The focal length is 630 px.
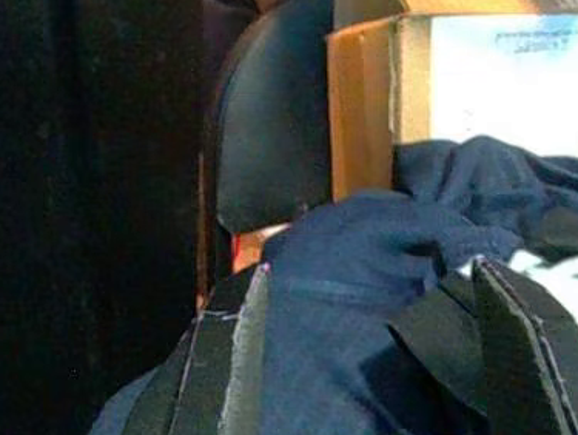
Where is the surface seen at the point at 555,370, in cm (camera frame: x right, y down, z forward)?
(3.3, 1.9, 7.8)

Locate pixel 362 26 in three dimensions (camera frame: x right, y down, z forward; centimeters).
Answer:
(4.3, -11.0, 36.3)

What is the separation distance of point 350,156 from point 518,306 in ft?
1.077

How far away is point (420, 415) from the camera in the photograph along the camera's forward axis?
182mm

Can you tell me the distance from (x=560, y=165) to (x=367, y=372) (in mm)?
210

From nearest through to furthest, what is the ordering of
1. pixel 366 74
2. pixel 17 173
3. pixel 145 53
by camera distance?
pixel 17 173 < pixel 145 53 < pixel 366 74

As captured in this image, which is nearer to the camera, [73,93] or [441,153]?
[73,93]

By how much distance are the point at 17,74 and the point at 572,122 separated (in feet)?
0.954

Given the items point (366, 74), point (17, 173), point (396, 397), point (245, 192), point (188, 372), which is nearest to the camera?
point (188, 372)

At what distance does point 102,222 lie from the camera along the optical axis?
0.303 metres

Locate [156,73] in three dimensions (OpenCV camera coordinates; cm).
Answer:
(-6.5, -7.1, 30.9)

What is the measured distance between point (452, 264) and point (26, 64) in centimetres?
16.4

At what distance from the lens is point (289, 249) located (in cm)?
26.9

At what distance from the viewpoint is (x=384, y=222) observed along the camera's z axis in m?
0.263

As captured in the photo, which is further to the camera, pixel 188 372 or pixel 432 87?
pixel 432 87

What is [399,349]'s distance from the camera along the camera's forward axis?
0.646 feet

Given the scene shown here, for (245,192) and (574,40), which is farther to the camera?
(245,192)

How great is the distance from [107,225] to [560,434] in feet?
0.869

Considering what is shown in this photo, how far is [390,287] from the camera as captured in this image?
0.236 m

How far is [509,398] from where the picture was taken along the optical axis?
0.287 feet

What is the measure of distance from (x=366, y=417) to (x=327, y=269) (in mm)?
73

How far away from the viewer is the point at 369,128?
1.231ft

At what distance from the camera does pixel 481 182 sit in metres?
0.317
